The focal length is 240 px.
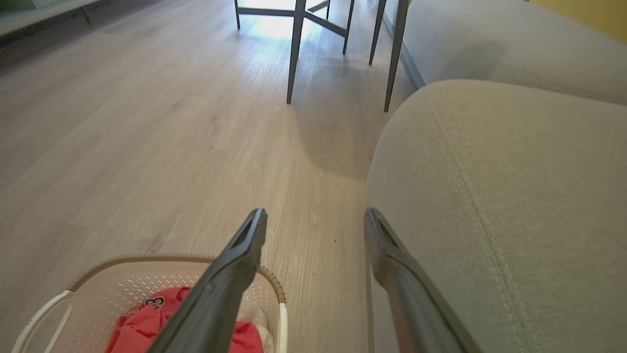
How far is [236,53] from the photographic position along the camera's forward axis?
1.31 m

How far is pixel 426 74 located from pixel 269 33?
1110 millimetres

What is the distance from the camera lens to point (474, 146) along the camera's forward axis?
25.3 centimetres

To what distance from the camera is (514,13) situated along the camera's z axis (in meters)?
0.77

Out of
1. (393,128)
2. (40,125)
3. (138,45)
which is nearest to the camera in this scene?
(393,128)

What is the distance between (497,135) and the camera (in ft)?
0.84

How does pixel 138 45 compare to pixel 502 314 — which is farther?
pixel 138 45

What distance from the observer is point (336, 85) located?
43.67 inches

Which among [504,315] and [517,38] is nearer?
[504,315]

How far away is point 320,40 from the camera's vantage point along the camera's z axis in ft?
4.99

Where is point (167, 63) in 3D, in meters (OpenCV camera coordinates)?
(-0.729, -0.561, 1.197)

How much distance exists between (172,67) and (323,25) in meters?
0.84

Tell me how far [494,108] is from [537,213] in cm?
16.6

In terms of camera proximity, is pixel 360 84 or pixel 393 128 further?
pixel 360 84

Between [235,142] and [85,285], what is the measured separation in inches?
20.98

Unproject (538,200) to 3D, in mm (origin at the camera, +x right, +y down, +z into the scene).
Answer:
(185, 21, 193)

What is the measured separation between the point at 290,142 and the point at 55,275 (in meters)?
0.64

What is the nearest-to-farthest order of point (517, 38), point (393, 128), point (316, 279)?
point (393, 128) < point (316, 279) < point (517, 38)

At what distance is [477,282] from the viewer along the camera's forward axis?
18.2cm

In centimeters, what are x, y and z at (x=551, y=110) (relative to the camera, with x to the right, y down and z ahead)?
(29.6, -8.0, 28.9)

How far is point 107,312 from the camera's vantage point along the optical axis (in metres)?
0.36

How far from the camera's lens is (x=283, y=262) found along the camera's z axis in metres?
0.52

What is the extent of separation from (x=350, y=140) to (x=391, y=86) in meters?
0.31
